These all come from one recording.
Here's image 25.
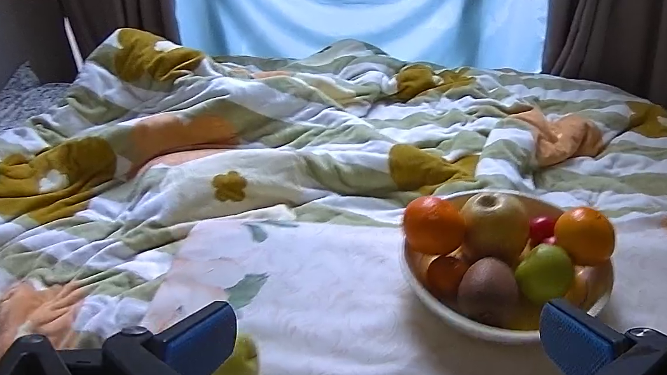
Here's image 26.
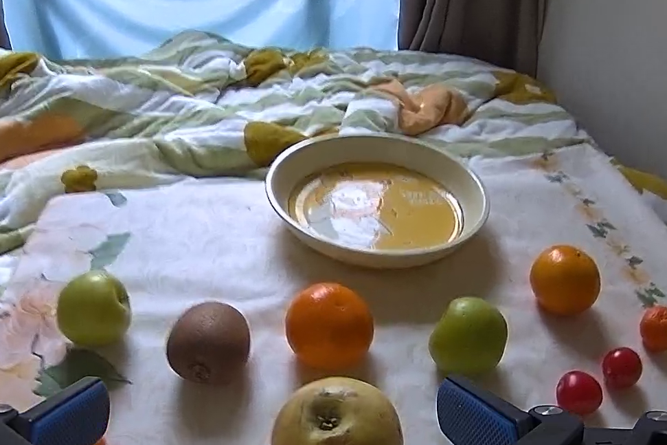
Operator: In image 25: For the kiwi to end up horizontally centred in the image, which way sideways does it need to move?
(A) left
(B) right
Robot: A
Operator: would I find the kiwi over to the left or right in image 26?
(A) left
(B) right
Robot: A
